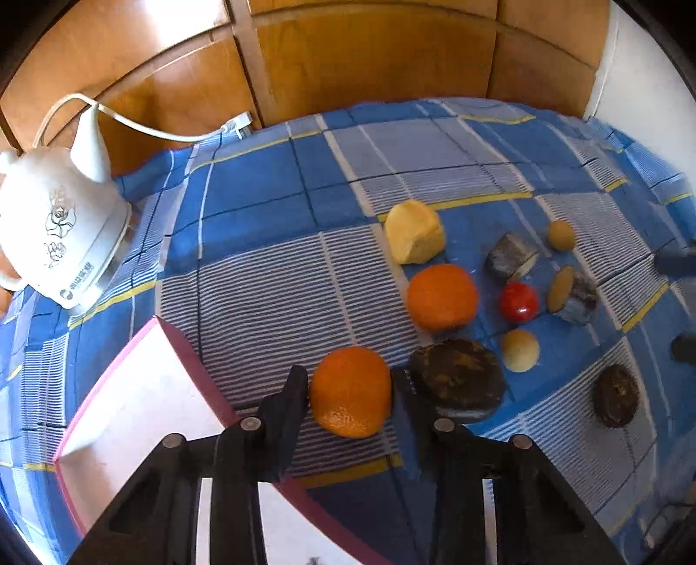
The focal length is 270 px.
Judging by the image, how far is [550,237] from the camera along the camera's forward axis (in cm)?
16.9

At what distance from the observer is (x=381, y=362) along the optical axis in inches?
4.40

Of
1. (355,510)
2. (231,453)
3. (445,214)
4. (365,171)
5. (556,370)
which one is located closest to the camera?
(231,453)

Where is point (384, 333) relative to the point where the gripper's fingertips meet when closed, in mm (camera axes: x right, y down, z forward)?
(22, -18, 20)

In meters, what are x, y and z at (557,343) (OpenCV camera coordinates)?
(0.142, 0.027, 0.136)

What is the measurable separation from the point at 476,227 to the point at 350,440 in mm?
174

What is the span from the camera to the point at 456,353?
0.384 feet

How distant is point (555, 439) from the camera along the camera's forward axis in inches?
4.25

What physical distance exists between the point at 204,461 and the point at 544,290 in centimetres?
21.8

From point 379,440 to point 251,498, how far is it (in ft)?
0.286

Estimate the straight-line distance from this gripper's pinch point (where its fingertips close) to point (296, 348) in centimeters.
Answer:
3.4

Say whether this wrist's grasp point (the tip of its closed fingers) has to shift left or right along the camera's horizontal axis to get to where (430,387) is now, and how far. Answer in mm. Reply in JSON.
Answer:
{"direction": "right", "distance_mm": 38}

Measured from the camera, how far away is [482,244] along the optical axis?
0.177m

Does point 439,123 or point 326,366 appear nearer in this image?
point 326,366

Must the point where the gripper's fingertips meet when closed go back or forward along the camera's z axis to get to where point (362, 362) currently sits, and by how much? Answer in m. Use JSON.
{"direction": "back", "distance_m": 0.022}

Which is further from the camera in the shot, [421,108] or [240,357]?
[421,108]

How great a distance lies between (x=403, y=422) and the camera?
0.087m

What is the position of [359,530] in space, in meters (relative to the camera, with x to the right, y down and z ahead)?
(0.007, 0.114, 0.098)

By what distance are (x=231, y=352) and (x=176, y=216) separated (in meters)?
0.163

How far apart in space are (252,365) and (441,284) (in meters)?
0.112

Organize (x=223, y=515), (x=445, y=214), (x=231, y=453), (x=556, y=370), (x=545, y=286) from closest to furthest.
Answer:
(x=223, y=515) → (x=231, y=453) → (x=556, y=370) → (x=545, y=286) → (x=445, y=214)

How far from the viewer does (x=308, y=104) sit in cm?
29.6

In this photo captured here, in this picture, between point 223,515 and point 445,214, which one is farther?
point 445,214

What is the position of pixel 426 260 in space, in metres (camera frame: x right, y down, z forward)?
(0.053, -0.028, 0.168)

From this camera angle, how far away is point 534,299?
0.440 ft

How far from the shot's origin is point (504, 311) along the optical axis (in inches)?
5.60

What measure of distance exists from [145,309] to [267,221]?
0.122 meters
